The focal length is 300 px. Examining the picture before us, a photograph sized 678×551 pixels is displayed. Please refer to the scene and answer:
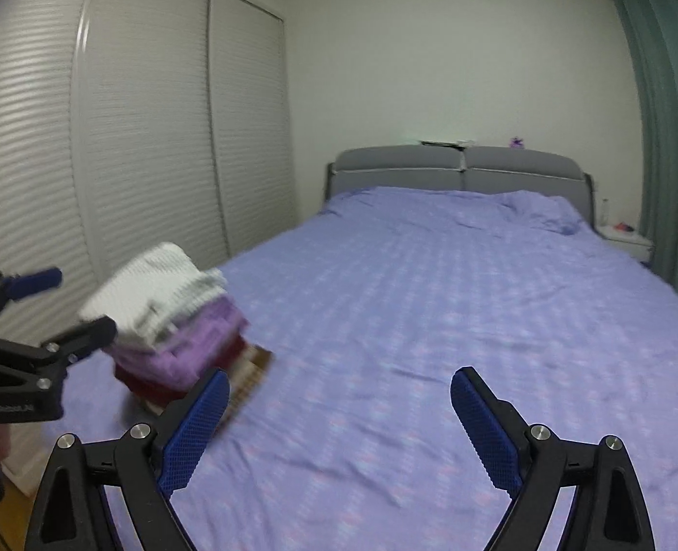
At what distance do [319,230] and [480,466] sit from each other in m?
1.165

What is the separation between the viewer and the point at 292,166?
2415mm

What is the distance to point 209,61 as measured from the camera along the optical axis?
4.427ft

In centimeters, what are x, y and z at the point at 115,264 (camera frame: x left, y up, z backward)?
(101.1, 5.7, -107.9)

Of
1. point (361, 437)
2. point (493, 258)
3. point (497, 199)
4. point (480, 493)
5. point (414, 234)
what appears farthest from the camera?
point (497, 199)

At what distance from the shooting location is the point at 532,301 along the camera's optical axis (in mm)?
565

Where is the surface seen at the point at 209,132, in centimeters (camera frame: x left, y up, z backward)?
(76.9, 85.6, -151.1)

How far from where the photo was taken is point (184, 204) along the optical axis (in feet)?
4.739

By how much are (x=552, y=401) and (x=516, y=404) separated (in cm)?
6.1

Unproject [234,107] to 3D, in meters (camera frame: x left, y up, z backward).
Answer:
(0.686, 1.106, -1.660)

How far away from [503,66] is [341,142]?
1.411 metres

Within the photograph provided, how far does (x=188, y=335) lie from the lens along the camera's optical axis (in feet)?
1.031

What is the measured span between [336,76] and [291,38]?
601 mm

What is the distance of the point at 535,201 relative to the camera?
1185 mm

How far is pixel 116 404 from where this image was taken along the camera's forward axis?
1.300 feet

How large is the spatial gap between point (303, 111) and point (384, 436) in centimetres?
245.1

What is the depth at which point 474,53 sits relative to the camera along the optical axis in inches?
60.93

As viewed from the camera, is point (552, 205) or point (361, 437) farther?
point (552, 205)

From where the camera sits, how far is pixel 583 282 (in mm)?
604

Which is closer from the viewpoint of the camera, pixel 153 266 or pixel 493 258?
pixel 153 266

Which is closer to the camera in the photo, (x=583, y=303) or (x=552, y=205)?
(x=583, y=303)

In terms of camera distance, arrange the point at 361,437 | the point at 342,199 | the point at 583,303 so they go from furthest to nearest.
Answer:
the point at 342,199 > the point at 583,303 > the point at 361,437

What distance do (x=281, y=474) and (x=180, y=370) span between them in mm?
173
